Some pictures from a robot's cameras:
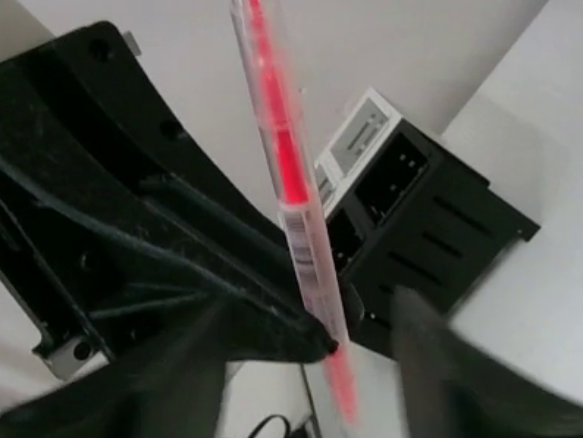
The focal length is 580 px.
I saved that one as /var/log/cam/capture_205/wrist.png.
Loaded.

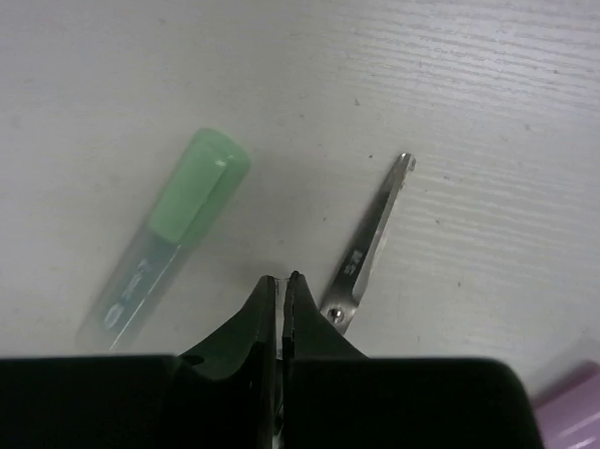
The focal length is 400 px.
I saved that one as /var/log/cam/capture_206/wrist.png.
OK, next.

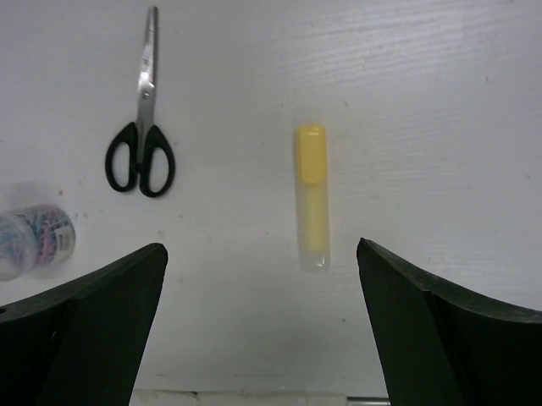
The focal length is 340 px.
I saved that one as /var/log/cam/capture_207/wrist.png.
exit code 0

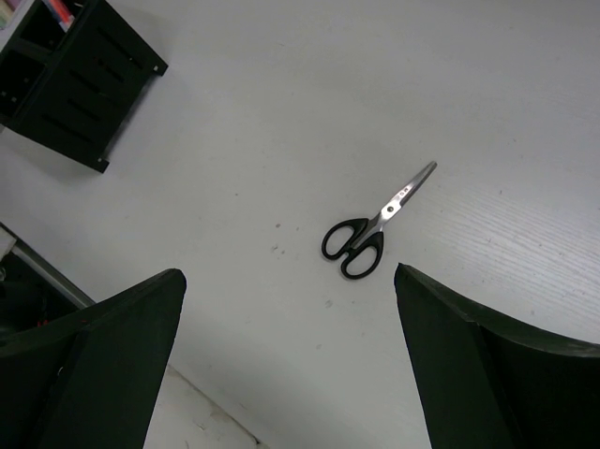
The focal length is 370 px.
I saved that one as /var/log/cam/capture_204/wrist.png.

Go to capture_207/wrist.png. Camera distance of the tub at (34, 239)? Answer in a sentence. From the lens, the tub at (34, 239) is about 281 mm away.
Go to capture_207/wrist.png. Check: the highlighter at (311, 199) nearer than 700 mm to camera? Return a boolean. True
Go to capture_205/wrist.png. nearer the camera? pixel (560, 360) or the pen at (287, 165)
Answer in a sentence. Looking at pixel (560, 360) and the pen at (287, 165), the camera sits closer to the pen at (287, 165).
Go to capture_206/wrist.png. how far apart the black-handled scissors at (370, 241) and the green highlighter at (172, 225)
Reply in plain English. Straight-line distance, the black-handled scissors at (370, 241) to the green highlighter at (172, 225): 77 mm.
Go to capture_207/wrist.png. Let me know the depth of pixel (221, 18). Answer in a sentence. Relative to the camera, pixel (221, 18) sits at a depth of 264 mm.
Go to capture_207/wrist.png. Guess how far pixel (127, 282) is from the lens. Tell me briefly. Pixel (127, 282) appears at a camera distance of 110 mm.
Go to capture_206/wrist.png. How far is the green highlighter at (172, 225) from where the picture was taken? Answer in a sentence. By my estimate, the green highlighter at (172, 225) is 151 mm from the camera.
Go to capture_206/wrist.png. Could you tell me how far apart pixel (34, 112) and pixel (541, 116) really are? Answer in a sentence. The direct distance between pixel (34, 112) and pixel (541, 116) works out to 197 mm.
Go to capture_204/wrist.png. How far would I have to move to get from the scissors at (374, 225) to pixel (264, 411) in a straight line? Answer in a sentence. The distance from the scissors at (374, 225) to pixel (264, 411) is 230 mm.
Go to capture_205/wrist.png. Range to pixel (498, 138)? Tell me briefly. The distance between the lens and pixel (498, 138) is 626 mm.
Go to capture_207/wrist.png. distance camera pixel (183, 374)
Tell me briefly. Pixel (183, 374) is at a depth of 324 mm.
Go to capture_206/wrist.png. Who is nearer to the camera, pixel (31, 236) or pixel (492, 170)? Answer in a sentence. Pixel (31, 236) and pixel (492, 170) differ in depth, and the closer of them is pixel (492, 170).
